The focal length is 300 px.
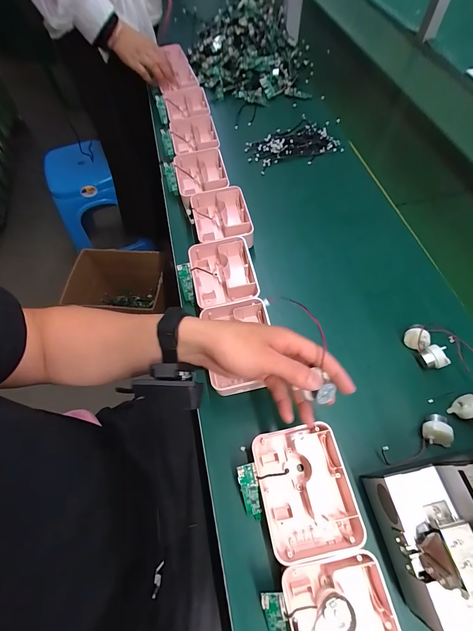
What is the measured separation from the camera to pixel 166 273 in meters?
1.139

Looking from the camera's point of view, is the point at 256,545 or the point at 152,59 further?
the point at 152,59

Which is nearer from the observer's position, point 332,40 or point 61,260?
point 332,40

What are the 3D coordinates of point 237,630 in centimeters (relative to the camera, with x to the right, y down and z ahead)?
(0.1, 33.2, 31.4)

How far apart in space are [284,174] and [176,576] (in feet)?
2.376

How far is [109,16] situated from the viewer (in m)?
0.733

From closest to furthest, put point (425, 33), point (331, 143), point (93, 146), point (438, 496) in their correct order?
point (438, 496) → point (331, 143) → point (425, 33) → point (93, 146)

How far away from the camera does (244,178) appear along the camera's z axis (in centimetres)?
65.8

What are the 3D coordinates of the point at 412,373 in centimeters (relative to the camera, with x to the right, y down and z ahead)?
(25.7, 8.5, 43.3)

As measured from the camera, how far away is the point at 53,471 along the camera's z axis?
0.295 metres

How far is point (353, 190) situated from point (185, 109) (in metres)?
0.479

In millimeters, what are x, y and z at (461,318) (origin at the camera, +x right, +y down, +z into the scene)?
(342, 5, 452)

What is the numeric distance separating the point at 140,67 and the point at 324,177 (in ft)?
1.860

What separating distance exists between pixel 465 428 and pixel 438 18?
1.127 m

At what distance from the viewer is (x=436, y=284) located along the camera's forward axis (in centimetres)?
49.5

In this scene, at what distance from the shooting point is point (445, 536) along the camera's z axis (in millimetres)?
258

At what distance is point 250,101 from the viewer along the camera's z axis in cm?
77.0

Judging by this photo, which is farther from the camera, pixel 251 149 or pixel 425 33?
pixel 425 33

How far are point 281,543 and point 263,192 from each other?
0.592m

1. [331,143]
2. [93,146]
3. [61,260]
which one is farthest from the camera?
[61,260]

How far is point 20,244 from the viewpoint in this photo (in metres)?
1.600

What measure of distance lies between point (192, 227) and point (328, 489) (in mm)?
475

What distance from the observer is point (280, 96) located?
77.5 centimetres
